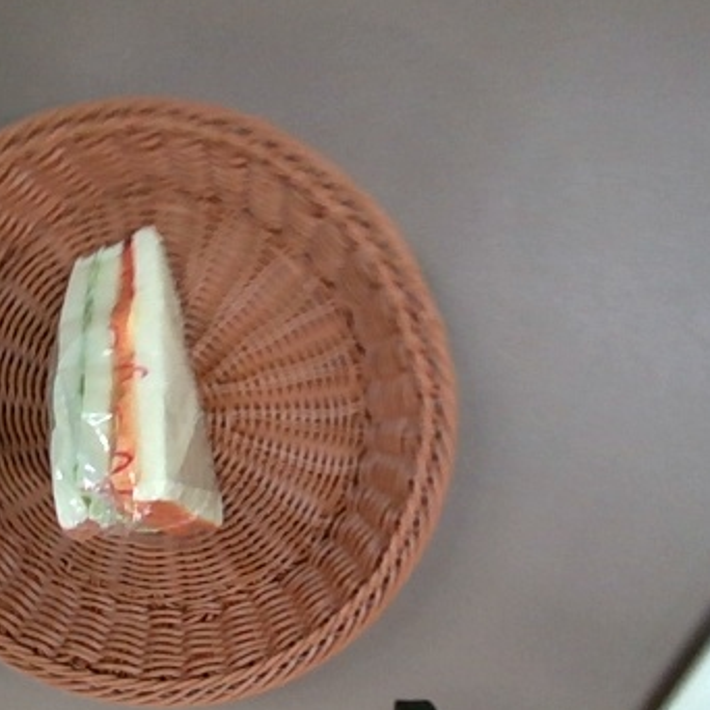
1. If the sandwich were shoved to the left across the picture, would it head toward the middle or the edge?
The edge.
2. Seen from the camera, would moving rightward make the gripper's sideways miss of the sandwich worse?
Yes.
